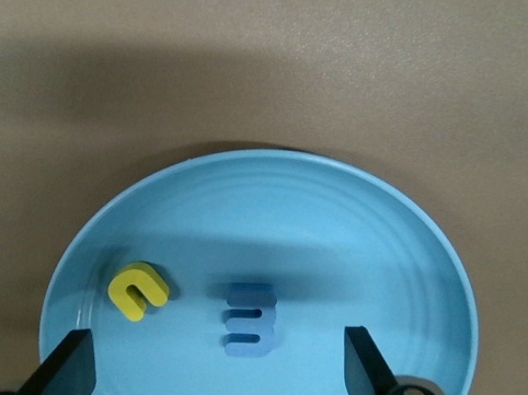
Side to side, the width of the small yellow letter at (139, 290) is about 2.5 cm.
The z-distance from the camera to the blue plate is 19.3 cm.
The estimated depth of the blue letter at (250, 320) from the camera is 20.2 cm.
